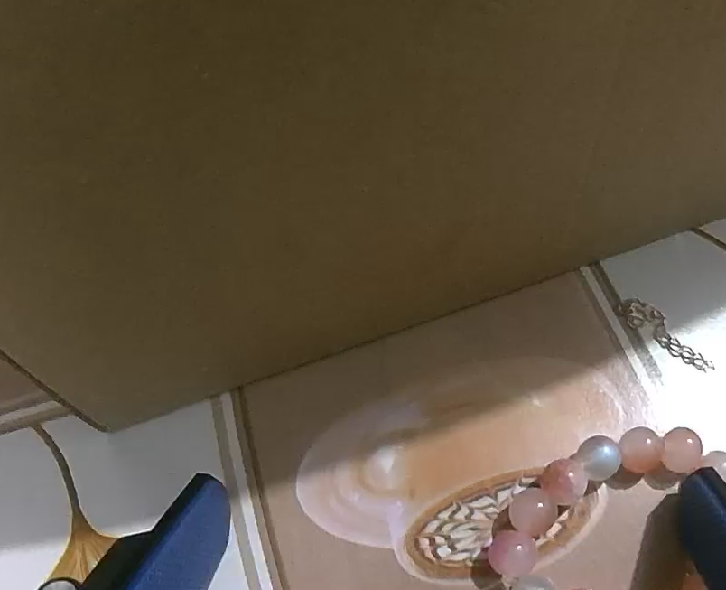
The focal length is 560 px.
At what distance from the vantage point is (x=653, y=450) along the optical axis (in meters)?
0.106

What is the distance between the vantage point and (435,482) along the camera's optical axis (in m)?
0.113

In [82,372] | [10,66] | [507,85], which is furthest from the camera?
[82,372]

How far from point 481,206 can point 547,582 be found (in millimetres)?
76

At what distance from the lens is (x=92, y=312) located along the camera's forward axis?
9.2 cm

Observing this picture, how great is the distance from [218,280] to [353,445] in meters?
0.049

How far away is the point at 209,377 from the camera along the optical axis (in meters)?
0.123

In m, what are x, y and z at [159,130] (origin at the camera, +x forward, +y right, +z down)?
(0.068, -0.028, -0.022)

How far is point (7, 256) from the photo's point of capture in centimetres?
7.5

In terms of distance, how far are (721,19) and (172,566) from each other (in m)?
0.136

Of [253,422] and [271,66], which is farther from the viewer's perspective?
[253,422]

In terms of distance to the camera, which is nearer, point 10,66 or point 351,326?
point 10,66

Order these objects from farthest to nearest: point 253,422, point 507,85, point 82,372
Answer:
point 253,422 → point 82,372 → point 507,85

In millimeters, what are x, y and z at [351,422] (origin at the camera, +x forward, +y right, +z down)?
(123, -3, 28)

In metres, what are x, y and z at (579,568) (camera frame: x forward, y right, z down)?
(0.097, 0.043, 0.056)

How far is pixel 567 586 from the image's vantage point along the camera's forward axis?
95 millimetres

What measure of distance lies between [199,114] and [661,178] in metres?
0.098

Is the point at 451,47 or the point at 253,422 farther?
the point at 253,422

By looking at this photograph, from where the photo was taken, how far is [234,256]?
9.3cm

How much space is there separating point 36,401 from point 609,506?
0.152m

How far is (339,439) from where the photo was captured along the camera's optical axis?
0.398 ft

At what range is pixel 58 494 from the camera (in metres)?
0.122
